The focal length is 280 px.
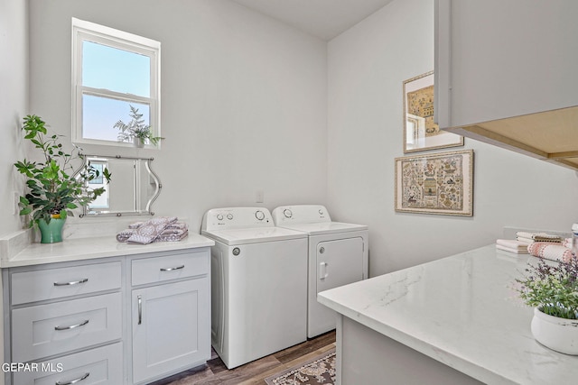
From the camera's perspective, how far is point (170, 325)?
1.74 meters

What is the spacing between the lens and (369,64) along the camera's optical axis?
108 inches

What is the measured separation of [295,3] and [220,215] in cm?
206

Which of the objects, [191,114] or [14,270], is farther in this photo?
[191,114]

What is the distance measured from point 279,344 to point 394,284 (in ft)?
4.77

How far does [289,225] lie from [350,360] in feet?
5.98

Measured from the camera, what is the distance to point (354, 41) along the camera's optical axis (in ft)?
9.48

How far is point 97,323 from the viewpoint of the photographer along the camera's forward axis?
1.51m

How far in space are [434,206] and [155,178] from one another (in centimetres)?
224

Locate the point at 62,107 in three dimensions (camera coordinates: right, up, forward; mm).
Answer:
(-1533, 575, 1872)

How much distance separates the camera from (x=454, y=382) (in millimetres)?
598

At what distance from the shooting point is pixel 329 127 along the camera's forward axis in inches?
127

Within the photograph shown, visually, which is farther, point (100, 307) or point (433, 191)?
point (433, 191)

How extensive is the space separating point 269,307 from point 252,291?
0.66 ft

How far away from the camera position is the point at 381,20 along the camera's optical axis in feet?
8.58

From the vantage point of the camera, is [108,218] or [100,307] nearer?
[100,307]

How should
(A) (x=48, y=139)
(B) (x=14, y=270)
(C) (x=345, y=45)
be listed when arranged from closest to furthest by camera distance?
(B) (x=14, y=270)
(A) (x=48, y=139)
(C) (x=345, y=45)

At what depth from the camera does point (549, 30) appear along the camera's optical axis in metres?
0.35

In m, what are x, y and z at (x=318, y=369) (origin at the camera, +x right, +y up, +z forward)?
(0.20, -1.21, 1.88)

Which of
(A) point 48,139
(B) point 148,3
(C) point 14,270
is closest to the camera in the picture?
(C) point 14,270

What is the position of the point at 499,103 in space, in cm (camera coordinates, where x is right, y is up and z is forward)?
(30, 13, 40)

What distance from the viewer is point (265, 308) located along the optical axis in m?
2.02

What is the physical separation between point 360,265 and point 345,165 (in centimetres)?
107
